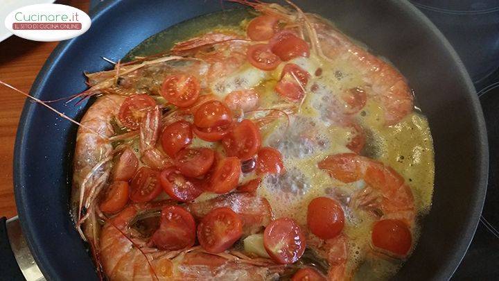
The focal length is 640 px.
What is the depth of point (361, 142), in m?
0.425
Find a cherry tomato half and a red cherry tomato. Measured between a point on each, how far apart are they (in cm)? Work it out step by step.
Cherry tomato half: at (284, 241), depth ≈ 38.0 cm
Red cherry tomato: at (220, 230), depth ≈ 38.3 cm
Gap in the image plane ≈ 3.9 cm
Depth gap = 38.3 - 38.0 = 0.3 cm
Straight-line distance = √(gap in the image plane² + depth gap²) = √(3.9² + 0.3²) = 3.9 cm
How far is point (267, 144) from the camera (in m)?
0.422
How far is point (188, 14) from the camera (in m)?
0.466
